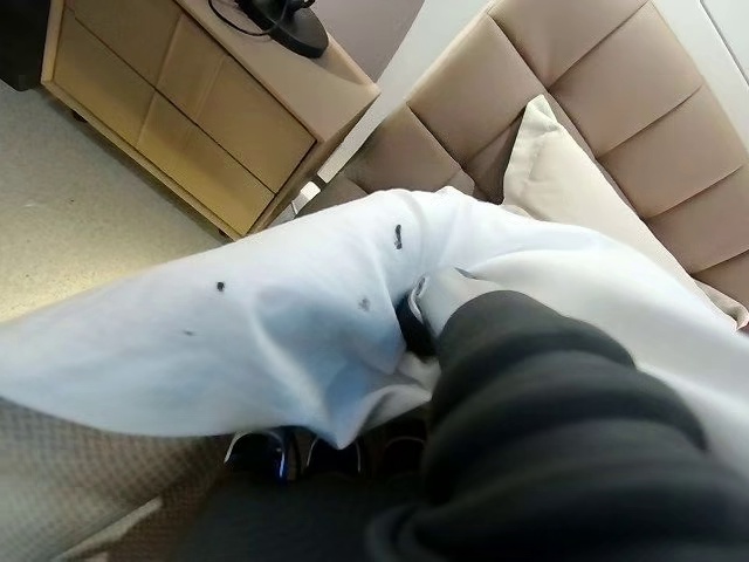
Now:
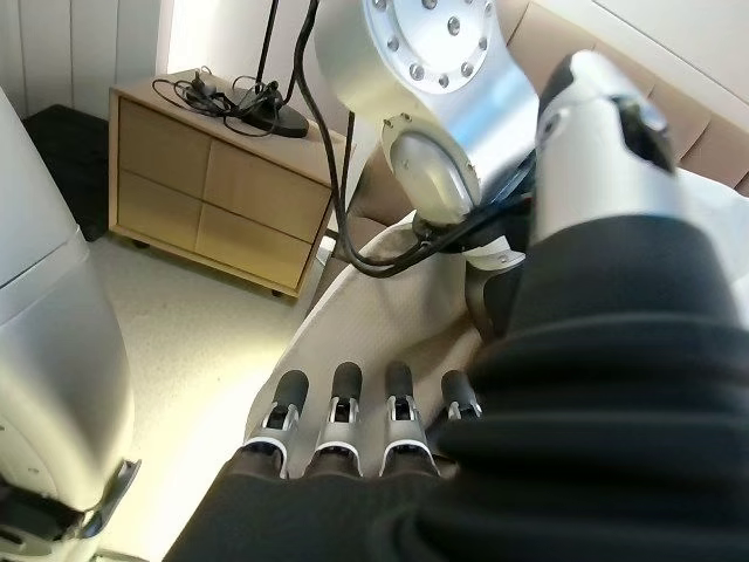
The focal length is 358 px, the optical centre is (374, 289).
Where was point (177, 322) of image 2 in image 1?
[78, 226]
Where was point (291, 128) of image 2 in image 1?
[302, 42]
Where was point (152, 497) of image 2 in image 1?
out of view
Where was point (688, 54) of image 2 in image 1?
out of view
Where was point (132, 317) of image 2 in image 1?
[24, 201]
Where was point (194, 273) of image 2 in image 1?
[131, 173]
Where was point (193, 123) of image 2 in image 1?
out of view
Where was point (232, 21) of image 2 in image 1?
out of view
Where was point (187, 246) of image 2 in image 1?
[129, 138]
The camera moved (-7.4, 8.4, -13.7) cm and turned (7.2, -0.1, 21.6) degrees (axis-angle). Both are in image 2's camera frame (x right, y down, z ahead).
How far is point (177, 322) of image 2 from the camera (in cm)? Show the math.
In image 1: (78, 226)
Lens distortion: small
Without the rotation = (78, 226) rotated by (-7.2, 0.1, -21.6) degrees = (83, 384)
Disparity in x = 83 − 177 = -94 px
Pixels from centre = 83 − 374 = -291 px
Depth = (focal length × move right − pixels from centre × move ahead) / disparity = (358 × (-7.4) − (-291) × (-13.7)) / (-94) = (-2649.2 − 3986.7) / (-94) = -6635.9 / (-94) = 70.6 cm
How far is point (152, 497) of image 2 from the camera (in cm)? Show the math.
In image 1: out of view, so can't triangulate
Depth ≈ 48.6 cm
